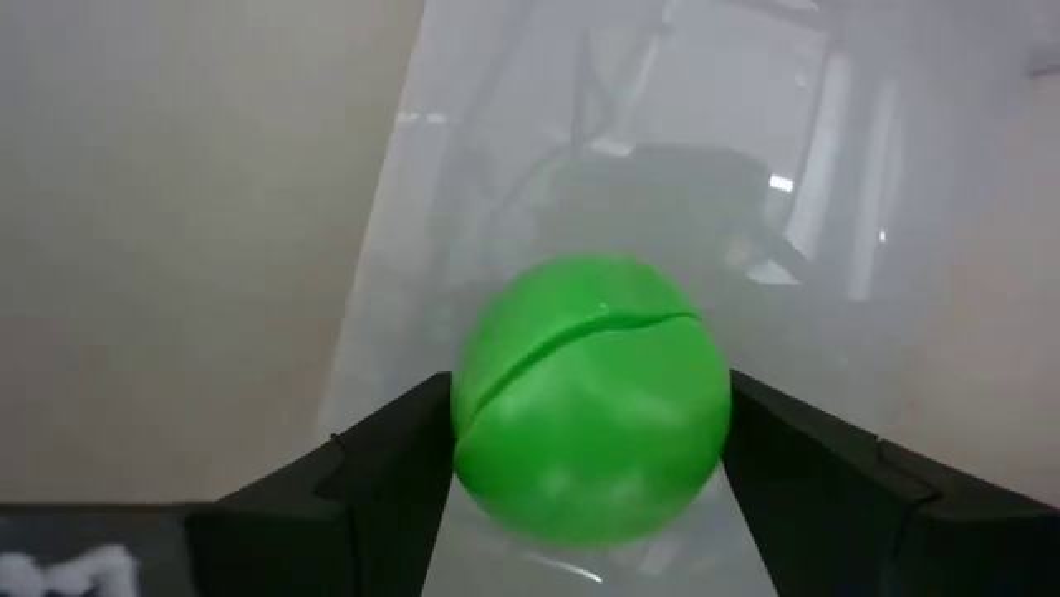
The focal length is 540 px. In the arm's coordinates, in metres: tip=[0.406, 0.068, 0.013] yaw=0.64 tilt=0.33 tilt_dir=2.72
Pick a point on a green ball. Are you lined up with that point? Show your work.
Green ball: at (590, 380)
Going straight down, the gripper lands at: (584, 393)
Offset right in the image ≈ 0.002 m
Offset up in the image ≈ 0.008 m
Image right, in the arm's axes = (cos(yaw), sin(yaw)) = (cos(0.64), sin(0.64)) = (0.802, 0.597)
Image up, in the arm's axes = (-sin(yaw), cos(yaw)) = (-0.597, 0.802)
Move = offset right * image right + offset up * image up = 0.002 * (0.802, 0.597) + 0.008 * (-0.597, 0.802) = (-0.003, 0.008) m
New position = tip + move = (0.406, 0.068) + (-0.003, 0.008) = (0.403, 0.076) m
Distance to move = sqrt((-0.003)^2 + 0.008^2) = 0.009 m
Lined up (within 0.02 m)? 0.009 < 0.02, so yes
